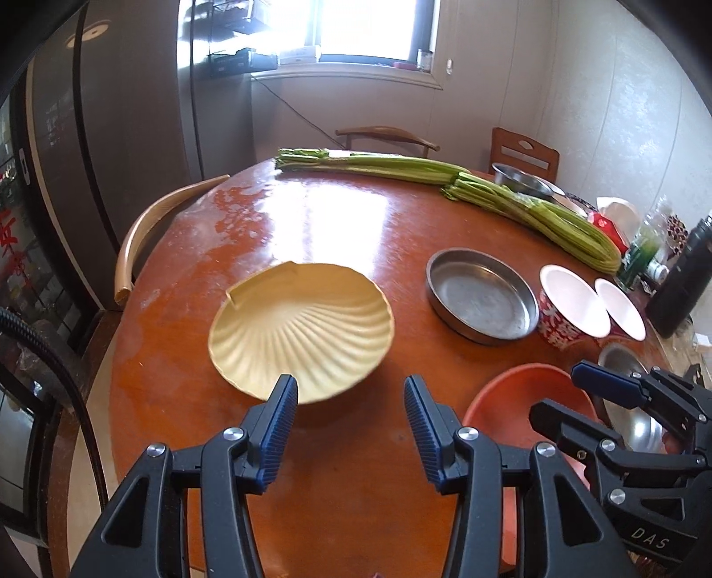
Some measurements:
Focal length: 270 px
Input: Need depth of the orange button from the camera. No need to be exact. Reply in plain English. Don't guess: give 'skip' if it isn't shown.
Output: skip
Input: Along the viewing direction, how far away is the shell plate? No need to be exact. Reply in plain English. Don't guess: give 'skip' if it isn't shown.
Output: The camera is 23 cm from the shell plate.
